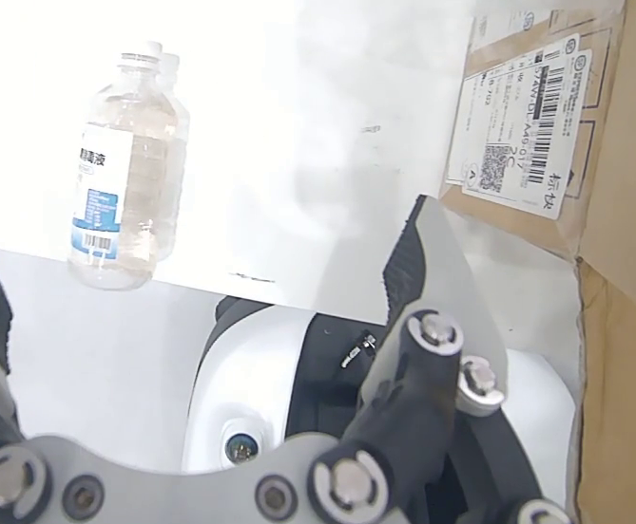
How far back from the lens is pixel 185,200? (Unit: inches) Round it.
About 14 in.
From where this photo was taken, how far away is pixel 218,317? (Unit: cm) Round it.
About 93 cm.
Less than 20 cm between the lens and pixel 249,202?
No.
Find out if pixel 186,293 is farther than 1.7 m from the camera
No.
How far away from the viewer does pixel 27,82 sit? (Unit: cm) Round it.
About 31 cm.
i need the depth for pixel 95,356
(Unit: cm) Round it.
About 99 cm.
